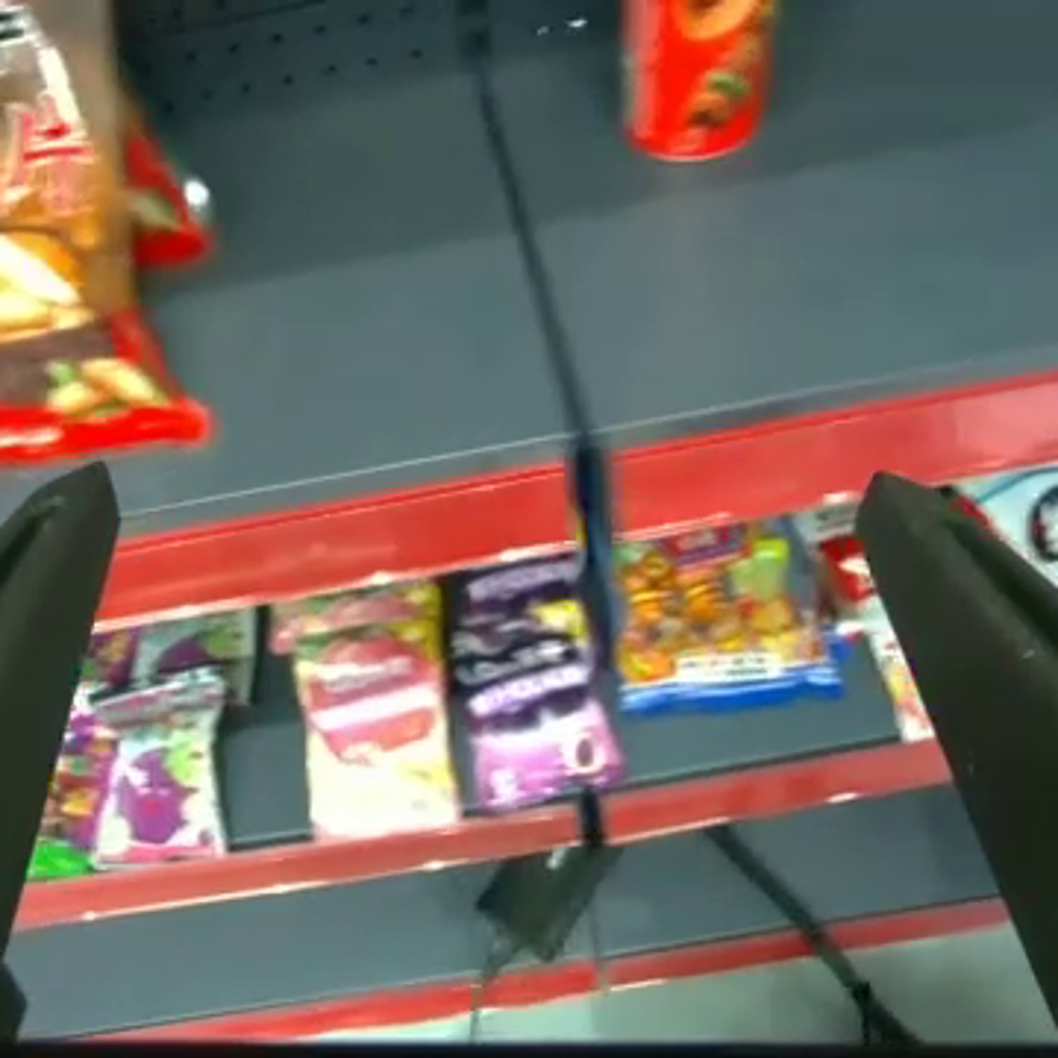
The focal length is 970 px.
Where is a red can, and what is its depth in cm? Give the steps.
Position in the image: (668, 121)
Endpoints: (627, 80), (765, 80)
Size in pixels = 765 - 627 = 138 px
Actual size: about 6.4 cm
Distance = focal length * actual size / size in pixels = 970 * 6.4 / 138 = 45.0 cm
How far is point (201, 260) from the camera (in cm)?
49.5
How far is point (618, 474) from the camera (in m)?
0.385
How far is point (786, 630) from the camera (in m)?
0.735
